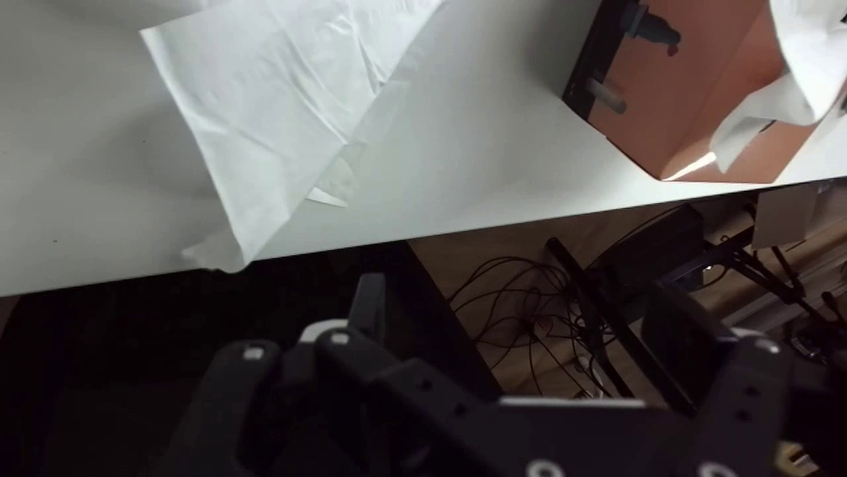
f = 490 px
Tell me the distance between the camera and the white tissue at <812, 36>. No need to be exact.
roughly 265 mm

